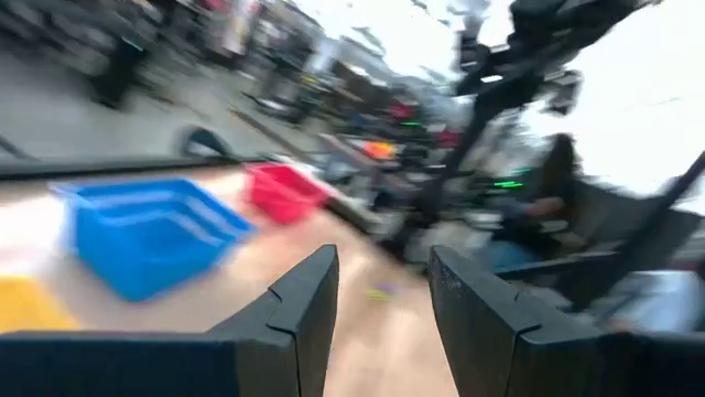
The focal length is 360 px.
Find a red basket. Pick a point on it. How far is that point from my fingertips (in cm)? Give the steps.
Where the fingertips would meet: pixel (388, 264), depth ≈ 11.0 cm
Red basket: pixel (288, 196), depth ≈ 58.9 cm
Ahead = object depth − fingertip depth = 58.9 − 11.0 = 47.9 cm
Right of the fingertips ≈ -12.0 cm
Down from the fingertips ≈ -2.7 cm
Straight-line distance = √(ahead² + right² + down²) = √(47.9² + (-12.0)² + (-2.7)²) = 49.5 cm
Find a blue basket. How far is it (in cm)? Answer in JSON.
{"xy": [155, 231], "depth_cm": 41.4}
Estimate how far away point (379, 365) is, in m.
0.419
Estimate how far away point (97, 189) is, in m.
0.333
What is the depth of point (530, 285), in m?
0.722
